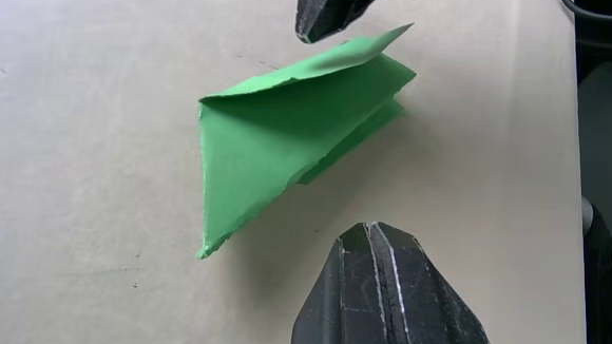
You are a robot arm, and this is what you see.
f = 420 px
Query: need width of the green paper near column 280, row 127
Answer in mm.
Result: Approximately 50 mm.
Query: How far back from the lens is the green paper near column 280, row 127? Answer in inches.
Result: I'd say 6.5 in.
